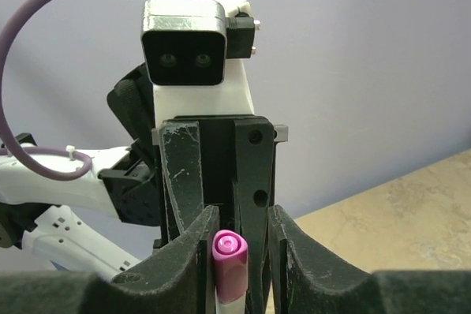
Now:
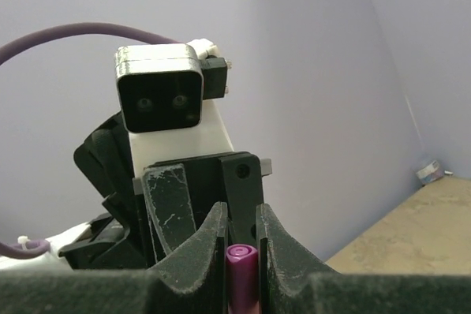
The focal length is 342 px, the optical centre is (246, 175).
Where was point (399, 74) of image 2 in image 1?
out of view
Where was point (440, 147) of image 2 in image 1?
out of view
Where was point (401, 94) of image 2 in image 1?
out of view
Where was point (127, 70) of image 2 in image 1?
moved
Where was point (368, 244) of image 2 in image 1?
[407, 187]
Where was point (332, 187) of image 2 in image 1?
[386, 122]
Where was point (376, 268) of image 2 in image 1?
[408, 213]
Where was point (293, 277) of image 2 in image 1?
on the gripper
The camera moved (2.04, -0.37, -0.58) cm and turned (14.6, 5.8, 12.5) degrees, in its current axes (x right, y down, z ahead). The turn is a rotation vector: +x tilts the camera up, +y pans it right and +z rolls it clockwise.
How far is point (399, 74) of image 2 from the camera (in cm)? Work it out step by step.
Match in image 1: out of view, so can't triangulate
Depth: about 81.9 cm
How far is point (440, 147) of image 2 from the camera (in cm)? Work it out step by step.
Match in image 1: out of view, so can't triangulate
Depth: about 82.9 cm
